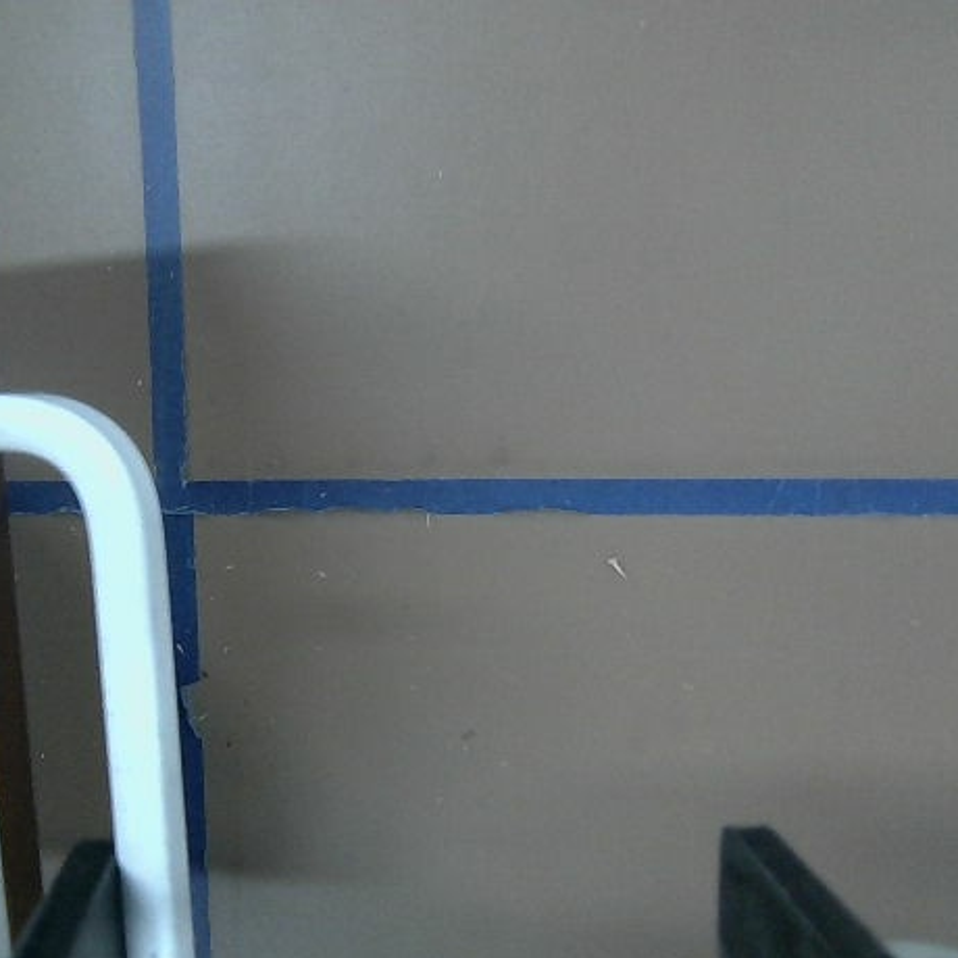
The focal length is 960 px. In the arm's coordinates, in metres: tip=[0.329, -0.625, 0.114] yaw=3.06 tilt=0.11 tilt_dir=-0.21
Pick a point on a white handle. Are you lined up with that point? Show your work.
White handle: pixel (125, 686)
Where the gripper would land: (435, 676)
Error right in the image ≈ -0.040 m
Error up in the image ≈ 0.036 m
Image right, in the arm's axes = (cos(yaw), sin(yaw)) = (cos(3.06), sin(3.06)) = (-0.997, 0.082)
Image up, in the arm's axes = (-sin(yaw), cos(yaw)) = (-0.082, -0.997)
Move = error right × image right + error up × image up = -0.040 × (-0.997, 0.082) + 0.036 × (-0.082, -0.997) = (0.037, -0.039) m
New position = tip + move = (0.329, -0.625) + (0.037, -0.039) = (0.366, -0.664) m
Distance to move = √(0.037² + (-0.039)²) = 0.054 m
Lined up (within 0.02 m)? 0.054 ≥ 0.02, so no
